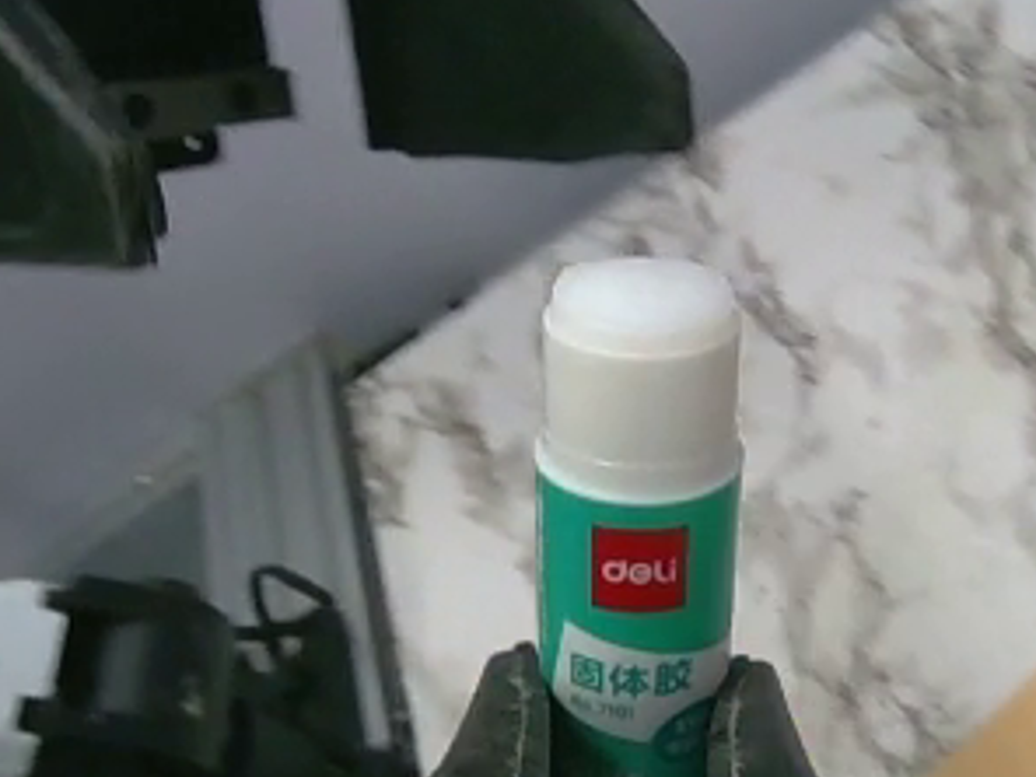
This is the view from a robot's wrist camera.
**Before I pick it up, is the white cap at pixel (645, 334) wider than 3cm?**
no

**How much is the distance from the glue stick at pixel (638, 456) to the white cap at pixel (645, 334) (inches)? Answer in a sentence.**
The distance of the glue stick at pixel (638, 456) from the white cap at pixel (645, 334) is about 0.4in.

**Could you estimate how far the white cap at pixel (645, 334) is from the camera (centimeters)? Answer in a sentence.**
The white cap at pixel (645, 334) has a depth from the camera of 11.4cm.

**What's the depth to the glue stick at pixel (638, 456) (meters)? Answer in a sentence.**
The glue stick at pixel (638, 456) is at a depth of 0.118m.

